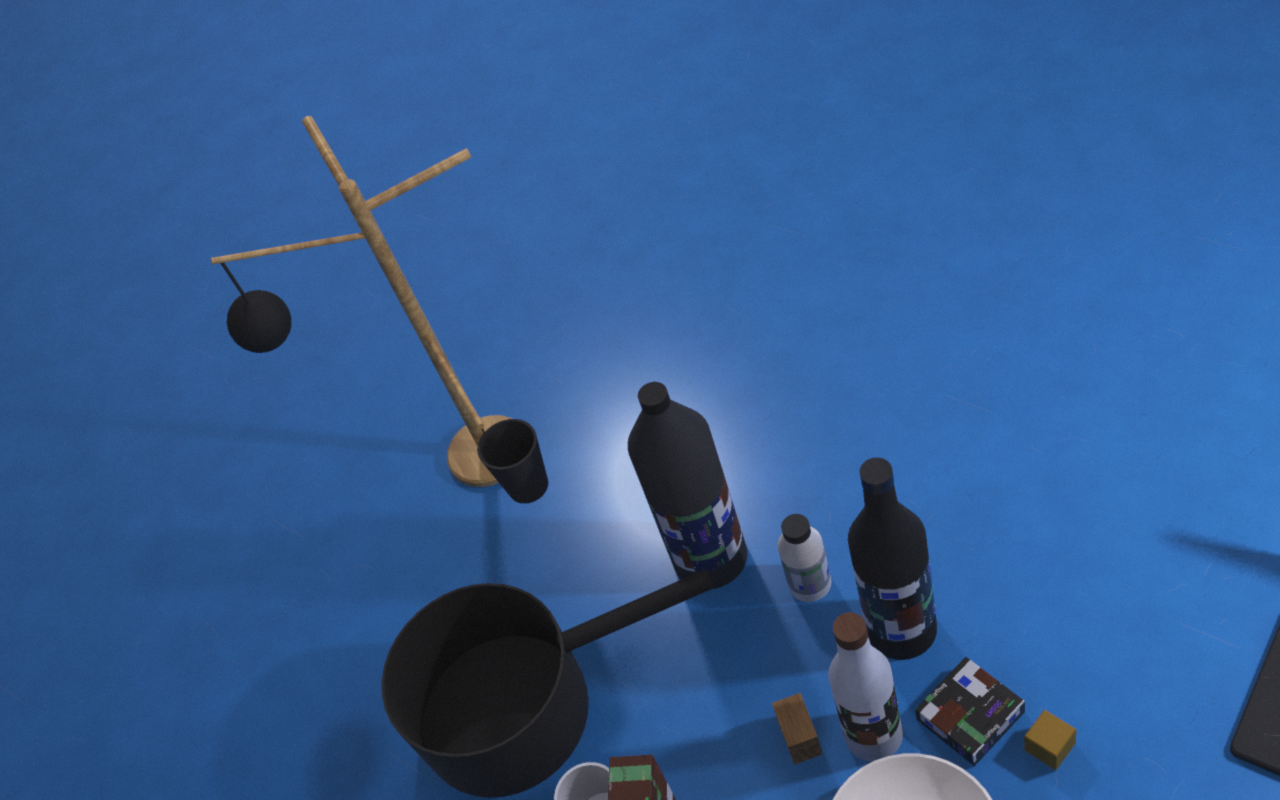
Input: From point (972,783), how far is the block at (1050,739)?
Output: 0.09 m.
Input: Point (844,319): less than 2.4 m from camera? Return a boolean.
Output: True
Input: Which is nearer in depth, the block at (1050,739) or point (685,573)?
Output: The block at (1050,739).
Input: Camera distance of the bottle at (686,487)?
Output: 1.43 m.
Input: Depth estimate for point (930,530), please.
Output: 1.57 m.
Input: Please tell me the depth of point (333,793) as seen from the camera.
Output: 1.53 m.
